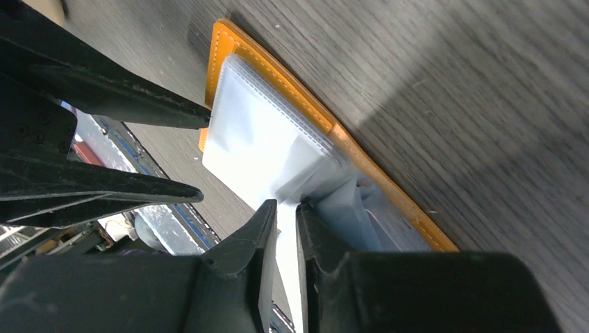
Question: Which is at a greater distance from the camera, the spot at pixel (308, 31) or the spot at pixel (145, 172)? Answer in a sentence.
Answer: The spot at pixel (145, 172) lies farther out.

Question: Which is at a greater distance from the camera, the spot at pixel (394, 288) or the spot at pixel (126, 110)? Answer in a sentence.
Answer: The spot at pixel (126, 110) lies farther out.

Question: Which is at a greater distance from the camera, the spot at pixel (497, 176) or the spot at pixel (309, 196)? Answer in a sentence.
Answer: The spot at pixel (309, 196) lies farther out.

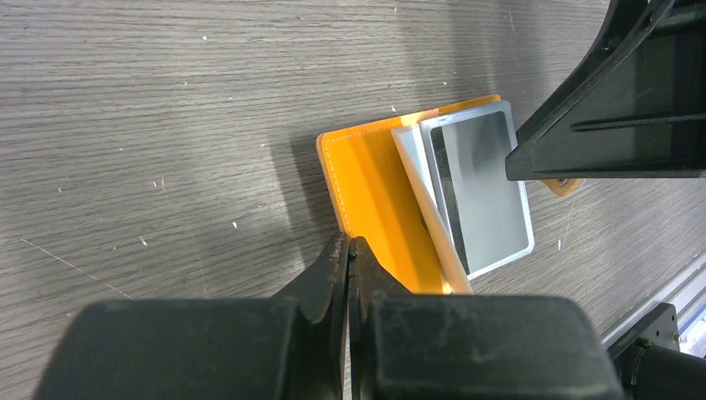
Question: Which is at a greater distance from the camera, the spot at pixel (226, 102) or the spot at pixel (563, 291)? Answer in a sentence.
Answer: The spot at pixel (563, 291) lies farther out.

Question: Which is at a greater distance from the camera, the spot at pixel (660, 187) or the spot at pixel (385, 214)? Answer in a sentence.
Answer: The spot at pixel (660, 187) lies farther out.

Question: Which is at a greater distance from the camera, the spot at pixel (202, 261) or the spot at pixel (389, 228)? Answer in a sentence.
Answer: The spot at pixel (389, 228) lies farther out.

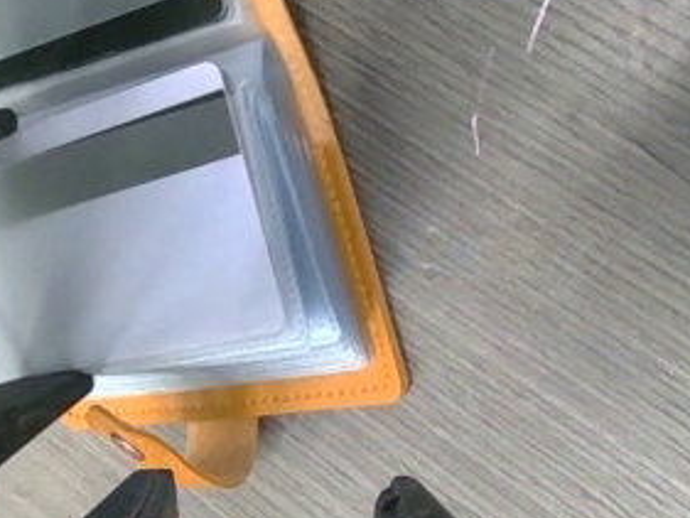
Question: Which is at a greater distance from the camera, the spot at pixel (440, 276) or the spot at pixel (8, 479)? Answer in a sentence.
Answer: The spot at pixel (8, 479) lies farther out.

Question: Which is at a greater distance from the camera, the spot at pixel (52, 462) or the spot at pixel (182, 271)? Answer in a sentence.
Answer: The spot at pixel (52, 462) lies farther out.

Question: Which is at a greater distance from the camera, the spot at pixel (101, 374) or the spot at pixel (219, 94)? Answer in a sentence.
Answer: The spot at pixel (101, 374) lies farther out.

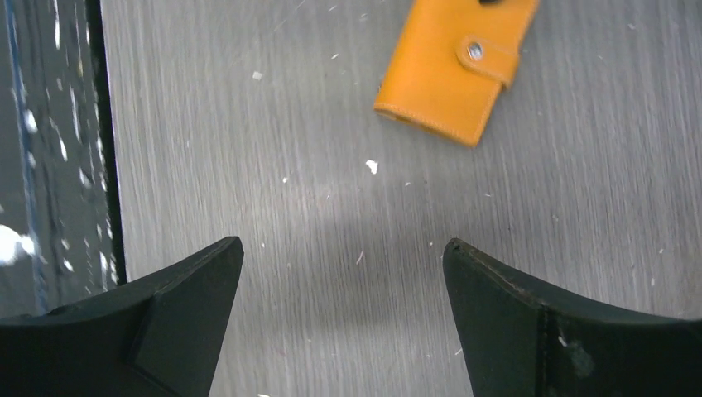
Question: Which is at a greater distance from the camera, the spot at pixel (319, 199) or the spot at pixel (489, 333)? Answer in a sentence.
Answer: The spot at pixel (319, 199) lies farther out.

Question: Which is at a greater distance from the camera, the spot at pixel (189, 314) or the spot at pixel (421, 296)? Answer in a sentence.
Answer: The spot at pixel (421, 296) lies farther out.

